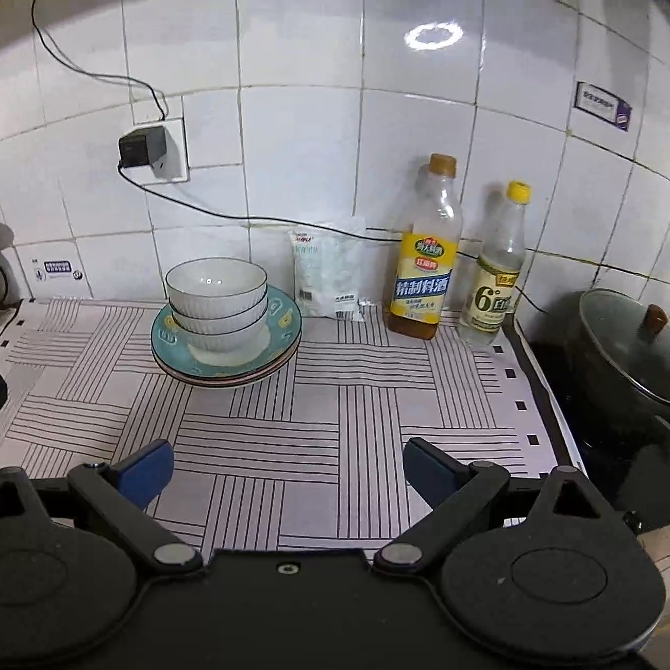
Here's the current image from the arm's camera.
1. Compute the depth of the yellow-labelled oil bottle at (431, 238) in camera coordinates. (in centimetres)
Approx. 44.0 cm
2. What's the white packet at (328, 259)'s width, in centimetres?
Approx. 8.9 cm
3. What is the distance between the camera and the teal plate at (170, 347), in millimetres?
Approx. 473 mm
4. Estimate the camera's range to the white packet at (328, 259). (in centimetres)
Approx. 50.7 cm
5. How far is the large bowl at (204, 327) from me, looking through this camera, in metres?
Approx. 0.426 m
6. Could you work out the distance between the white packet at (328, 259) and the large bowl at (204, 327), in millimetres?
Approx. 195 mm
